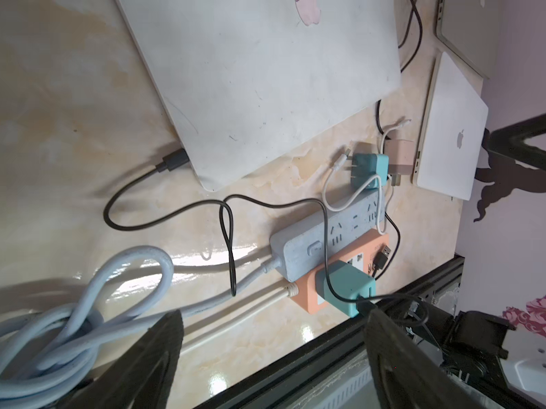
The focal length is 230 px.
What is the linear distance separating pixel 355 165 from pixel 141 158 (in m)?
0.238

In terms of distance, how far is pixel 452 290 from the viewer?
0.595 metres

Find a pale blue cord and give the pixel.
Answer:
(82, 314)

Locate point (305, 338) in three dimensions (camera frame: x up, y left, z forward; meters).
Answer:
(-0.161, -0.042, 0.300)

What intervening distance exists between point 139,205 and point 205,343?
135mm

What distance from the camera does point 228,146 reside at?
0.589 feet

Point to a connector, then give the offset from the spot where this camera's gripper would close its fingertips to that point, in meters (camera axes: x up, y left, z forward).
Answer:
(173, 161), offset (0.077, 0.070, 0.065)

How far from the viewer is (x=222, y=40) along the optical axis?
16.4 centimetres

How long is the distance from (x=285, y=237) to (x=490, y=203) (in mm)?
707

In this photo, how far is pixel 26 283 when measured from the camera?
0.446ft

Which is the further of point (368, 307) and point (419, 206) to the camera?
point (419, 206)

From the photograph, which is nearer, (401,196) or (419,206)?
(401,196)

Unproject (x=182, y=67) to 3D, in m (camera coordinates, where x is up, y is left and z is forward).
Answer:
(0.087, 0.061, 0.152)

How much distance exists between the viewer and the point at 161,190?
169mm

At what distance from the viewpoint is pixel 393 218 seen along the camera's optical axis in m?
0.380

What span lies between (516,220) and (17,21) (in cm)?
90.3

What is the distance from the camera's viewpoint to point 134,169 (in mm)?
157

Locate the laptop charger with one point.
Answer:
[352, 287]

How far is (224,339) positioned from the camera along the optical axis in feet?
0.740

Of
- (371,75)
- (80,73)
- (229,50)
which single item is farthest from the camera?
(371,75)
